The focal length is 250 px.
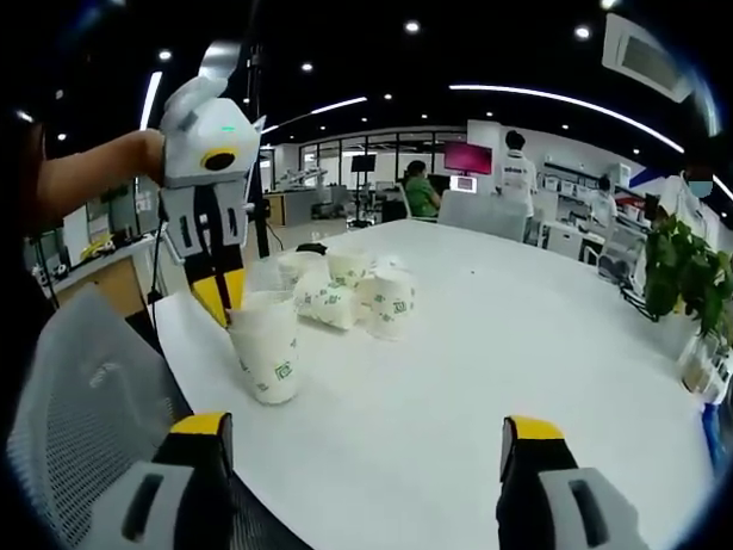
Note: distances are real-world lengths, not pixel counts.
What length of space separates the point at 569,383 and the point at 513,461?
247 mm

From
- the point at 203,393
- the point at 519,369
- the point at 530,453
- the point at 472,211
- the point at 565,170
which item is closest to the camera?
the point at 530,453

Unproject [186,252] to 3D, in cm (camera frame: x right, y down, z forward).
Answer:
(-14.8, -2.1, 16.8)

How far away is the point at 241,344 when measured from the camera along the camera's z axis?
186 mm

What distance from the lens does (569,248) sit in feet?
6.989

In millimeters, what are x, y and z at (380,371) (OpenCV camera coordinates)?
(15, 102, 251)

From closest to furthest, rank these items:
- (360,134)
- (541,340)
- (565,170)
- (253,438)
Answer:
(253,438)
(541,340)
(565,170)
(360,134)

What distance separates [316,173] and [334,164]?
1.654ft

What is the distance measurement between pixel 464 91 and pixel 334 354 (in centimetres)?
386.6

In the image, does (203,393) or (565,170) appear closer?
(203,393)

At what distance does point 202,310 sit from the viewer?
0.343 meters

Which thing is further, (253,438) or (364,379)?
(364,379)

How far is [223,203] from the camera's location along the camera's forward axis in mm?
194

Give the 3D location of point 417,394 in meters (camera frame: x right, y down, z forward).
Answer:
(0.050, 0.116, 0.222)

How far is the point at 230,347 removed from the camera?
272 mm

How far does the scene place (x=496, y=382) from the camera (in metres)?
0.228

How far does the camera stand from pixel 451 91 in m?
2.715

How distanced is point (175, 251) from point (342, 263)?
10.90 inches

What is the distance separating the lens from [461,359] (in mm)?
263

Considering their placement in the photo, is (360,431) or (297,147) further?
(297,147)

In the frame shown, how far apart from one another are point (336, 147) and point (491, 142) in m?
2.886

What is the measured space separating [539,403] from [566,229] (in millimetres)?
2858

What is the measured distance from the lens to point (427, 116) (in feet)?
11.963
